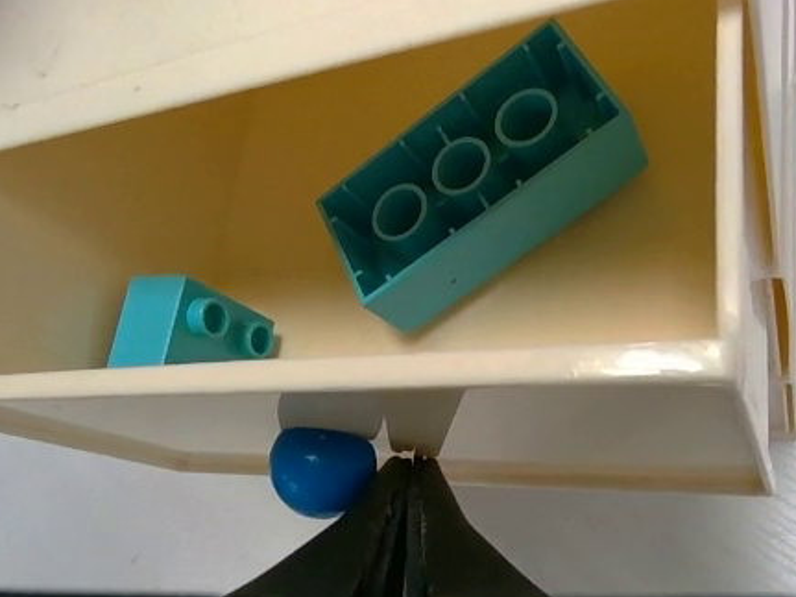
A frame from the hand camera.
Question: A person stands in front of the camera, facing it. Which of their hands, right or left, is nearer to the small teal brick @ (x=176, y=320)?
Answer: right

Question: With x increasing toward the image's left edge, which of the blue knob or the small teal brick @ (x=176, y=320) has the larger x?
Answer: the small teal brick

